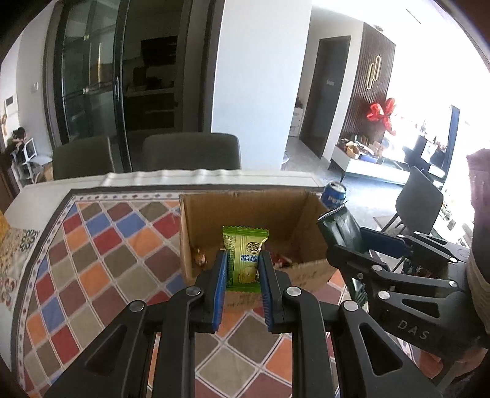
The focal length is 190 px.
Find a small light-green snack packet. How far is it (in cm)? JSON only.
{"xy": [244, 242], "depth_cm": 12.1}
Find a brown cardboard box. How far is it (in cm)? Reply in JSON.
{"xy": [290, 213], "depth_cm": 35.7}
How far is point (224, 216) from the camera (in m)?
0.32
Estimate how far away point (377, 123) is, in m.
1.94
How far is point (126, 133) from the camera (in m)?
1.25
